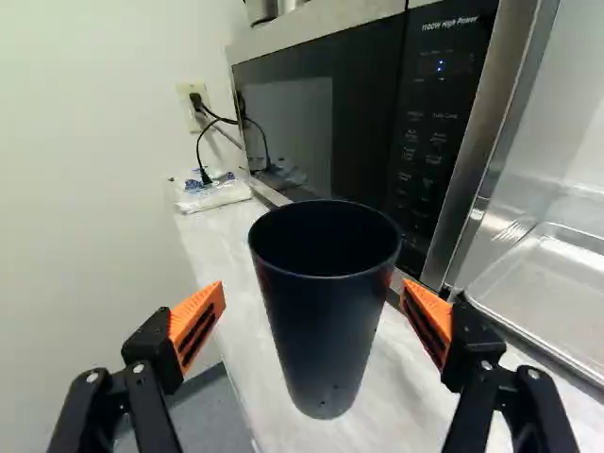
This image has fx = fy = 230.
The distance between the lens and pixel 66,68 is 432 millimetres.
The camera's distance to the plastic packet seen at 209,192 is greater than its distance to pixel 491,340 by 440 millimetres.
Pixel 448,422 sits 183 millimetres from the camera.
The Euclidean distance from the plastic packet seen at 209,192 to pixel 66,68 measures 365 millimetres.
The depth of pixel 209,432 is 756 millimetres.
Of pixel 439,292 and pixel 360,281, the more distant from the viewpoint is pixel 439,292.
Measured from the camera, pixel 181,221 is 493 millimetres away.
